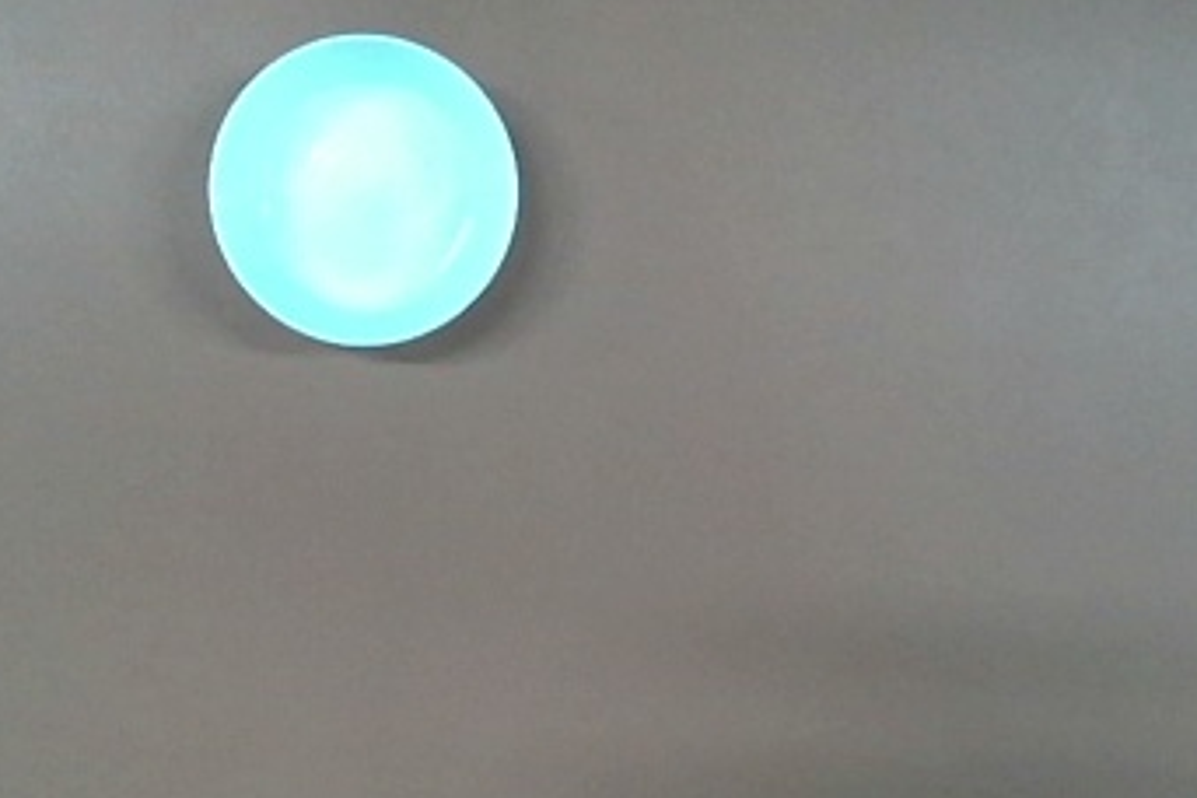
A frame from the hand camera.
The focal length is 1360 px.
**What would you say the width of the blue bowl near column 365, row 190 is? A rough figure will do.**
approximately 126 millimeters

